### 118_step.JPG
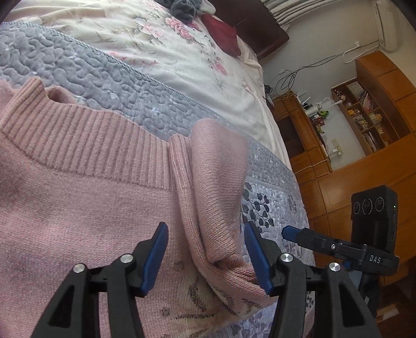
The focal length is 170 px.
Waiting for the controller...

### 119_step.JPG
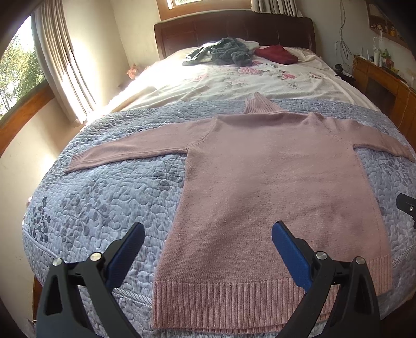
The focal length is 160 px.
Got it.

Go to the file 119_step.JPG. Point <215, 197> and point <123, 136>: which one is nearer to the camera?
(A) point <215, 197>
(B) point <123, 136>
A
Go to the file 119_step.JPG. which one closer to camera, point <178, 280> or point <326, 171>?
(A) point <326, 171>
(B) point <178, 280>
B
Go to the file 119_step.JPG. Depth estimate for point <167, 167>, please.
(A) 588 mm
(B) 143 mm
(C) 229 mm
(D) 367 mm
D
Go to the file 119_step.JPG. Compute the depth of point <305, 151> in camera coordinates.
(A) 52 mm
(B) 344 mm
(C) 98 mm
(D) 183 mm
B
